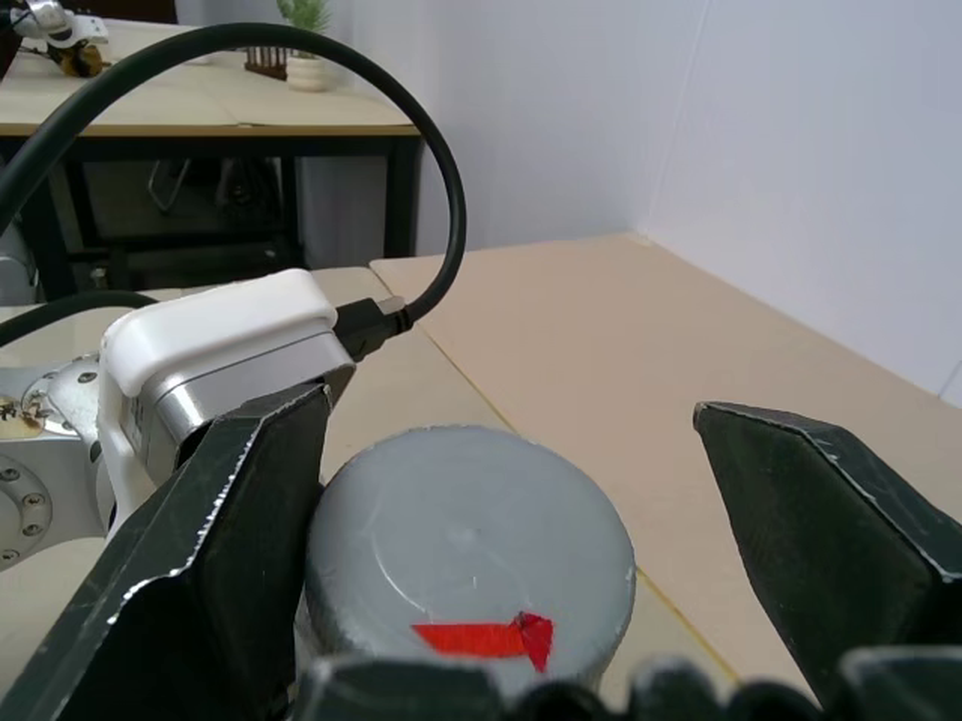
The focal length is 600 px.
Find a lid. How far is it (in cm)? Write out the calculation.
Location: (472, 526)
Edge pixels: (312, 525), (637, 586)
Apparent size = sqrt((637 - 312)**2 + (586 - 525)**2) = 331 px
True size ~ 4.5 cm
Distance = focal length * true size / apparent size = 600 * 4.5 / 331 = 8.2 cm
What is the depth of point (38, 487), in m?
0.17
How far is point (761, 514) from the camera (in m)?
0.08
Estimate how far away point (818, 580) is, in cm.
7.1
